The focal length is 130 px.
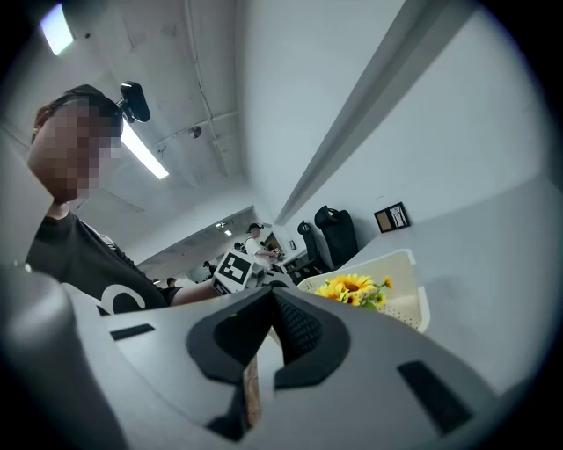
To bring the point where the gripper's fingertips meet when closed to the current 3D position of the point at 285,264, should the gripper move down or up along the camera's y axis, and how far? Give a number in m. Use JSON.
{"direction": "down", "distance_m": 0.536}

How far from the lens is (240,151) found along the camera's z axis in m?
2.394

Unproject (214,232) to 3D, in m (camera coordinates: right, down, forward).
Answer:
(-2.184, 0.279, 4.360)

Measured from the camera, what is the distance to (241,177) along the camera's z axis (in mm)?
2992

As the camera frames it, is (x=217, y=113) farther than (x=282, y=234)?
No

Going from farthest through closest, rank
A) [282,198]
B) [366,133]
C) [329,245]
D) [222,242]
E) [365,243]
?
1. [222,242]
2. [282,198]
3. [329,245]
4. [365,243]
5. [366,133]

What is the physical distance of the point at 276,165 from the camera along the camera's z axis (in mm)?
1423

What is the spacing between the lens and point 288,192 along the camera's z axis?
1476 mm

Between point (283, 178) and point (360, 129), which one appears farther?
point (283, 178)

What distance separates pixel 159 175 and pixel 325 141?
2.212 m

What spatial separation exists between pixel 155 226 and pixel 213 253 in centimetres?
215.7

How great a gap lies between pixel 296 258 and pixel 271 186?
1104 mm

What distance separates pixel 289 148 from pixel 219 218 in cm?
221.1

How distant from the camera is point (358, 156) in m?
0.697

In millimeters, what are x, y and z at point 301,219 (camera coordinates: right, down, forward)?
(336, -72, 1857)

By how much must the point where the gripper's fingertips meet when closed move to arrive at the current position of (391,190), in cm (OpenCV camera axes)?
(65.4, -24.6, 50.0)

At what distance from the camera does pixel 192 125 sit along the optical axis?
4.774 feet

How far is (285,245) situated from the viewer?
2791 millimetres

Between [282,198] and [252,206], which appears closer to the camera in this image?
[282,198]

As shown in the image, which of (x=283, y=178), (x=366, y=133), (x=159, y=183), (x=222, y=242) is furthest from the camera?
(x=222, y=242)

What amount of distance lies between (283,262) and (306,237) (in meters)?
0.577

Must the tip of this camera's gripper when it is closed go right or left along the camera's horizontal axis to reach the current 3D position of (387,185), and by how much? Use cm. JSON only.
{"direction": "right", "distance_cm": 63.3}

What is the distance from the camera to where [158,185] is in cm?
216.7

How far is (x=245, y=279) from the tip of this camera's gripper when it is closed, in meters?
0.142

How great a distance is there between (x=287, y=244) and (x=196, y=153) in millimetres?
2509

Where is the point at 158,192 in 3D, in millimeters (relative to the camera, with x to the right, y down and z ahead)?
(-2616, -717, 2329)

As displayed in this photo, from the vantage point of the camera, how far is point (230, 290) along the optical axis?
0.683 feet
